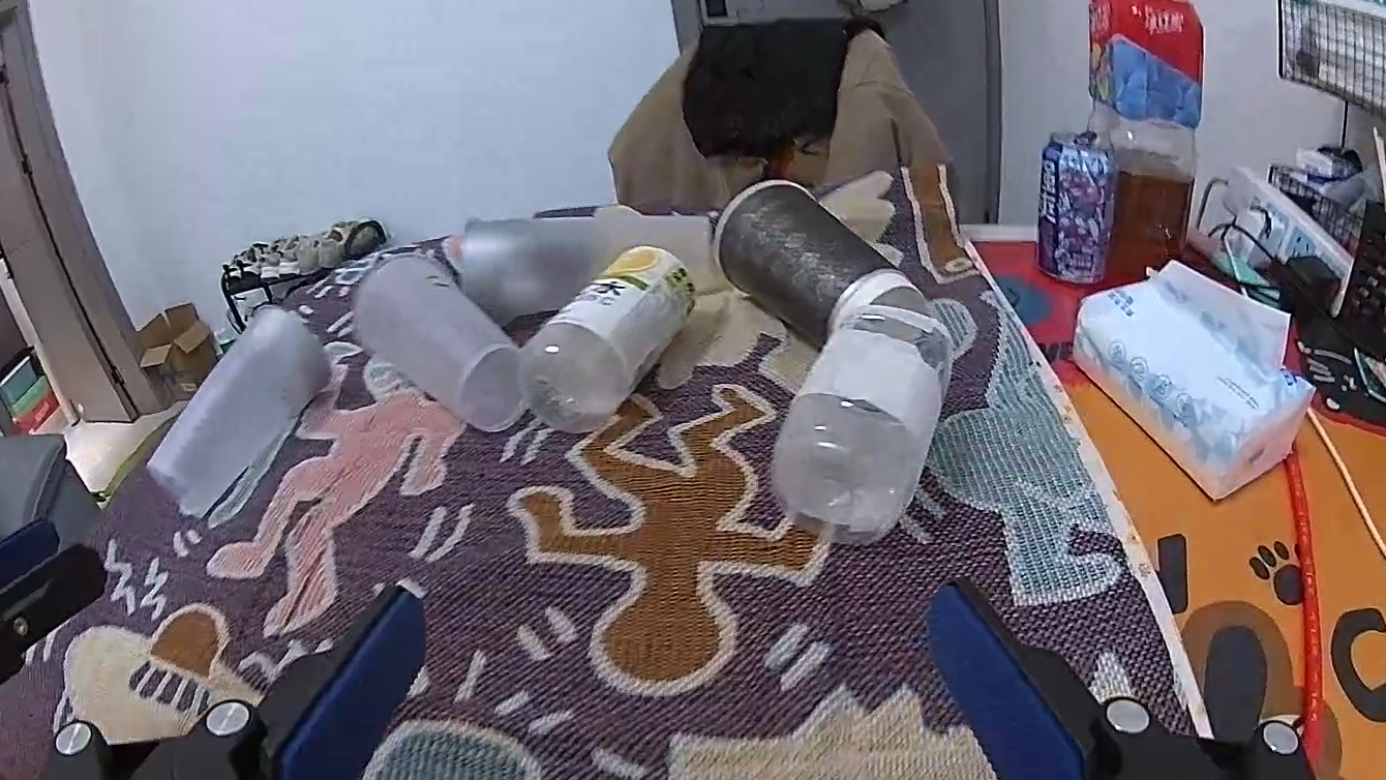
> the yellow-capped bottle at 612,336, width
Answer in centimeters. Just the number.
6.0
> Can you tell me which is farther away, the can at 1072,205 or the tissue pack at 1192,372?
can
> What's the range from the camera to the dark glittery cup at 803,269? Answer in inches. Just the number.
14.3
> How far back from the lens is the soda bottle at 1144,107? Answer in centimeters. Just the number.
34.6
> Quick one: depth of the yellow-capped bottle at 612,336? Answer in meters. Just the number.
0.345
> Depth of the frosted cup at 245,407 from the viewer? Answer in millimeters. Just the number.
379
